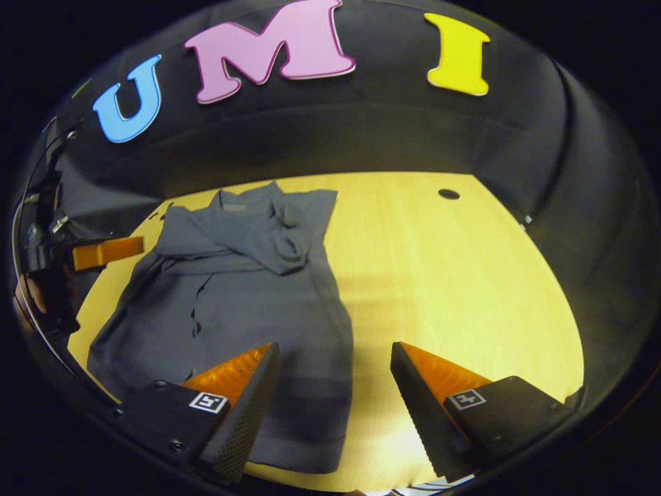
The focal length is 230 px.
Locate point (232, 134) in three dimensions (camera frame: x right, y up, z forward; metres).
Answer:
(-0.248, 0.327, 0.450)

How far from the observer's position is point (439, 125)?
41.5cm

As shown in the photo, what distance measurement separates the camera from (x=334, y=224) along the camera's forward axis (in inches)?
16.73

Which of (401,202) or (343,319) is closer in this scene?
(343,319)

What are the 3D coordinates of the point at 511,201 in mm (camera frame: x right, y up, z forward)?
(587, 177, 521)

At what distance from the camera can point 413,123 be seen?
1.392 ft

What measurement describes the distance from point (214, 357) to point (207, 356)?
12 millimetres

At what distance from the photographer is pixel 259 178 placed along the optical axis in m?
0.61

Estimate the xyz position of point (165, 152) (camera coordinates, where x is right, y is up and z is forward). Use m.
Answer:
(-0.486, 0.323, 0.453)

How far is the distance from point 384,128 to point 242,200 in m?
0.41

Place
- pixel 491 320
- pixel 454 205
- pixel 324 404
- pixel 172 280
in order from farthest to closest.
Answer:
pixel 454 205, pixel 172 280, pixel 491 320, pixel 324 404

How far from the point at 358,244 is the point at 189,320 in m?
0.31

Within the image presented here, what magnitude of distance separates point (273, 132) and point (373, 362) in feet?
1.83

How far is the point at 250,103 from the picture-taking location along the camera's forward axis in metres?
0.37

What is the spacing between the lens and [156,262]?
0.35 meters

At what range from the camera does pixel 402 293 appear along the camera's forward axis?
283 mm

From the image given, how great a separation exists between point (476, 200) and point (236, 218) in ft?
1.86

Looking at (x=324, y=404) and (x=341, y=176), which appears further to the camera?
(x=341, y=176)

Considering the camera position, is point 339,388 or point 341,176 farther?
point 341,176

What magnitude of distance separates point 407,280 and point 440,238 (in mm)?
126

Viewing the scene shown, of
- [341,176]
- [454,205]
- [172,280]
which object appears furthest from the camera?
[341,176]

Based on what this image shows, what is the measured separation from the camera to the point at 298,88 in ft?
1.15

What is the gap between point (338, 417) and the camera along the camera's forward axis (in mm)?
161
